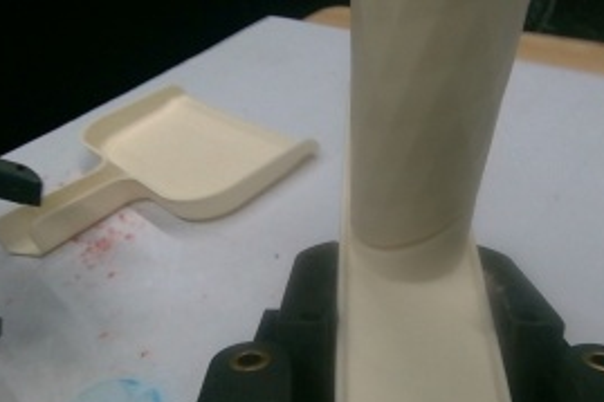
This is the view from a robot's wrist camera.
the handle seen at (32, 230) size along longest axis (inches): 3
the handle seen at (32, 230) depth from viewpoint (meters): 0.29
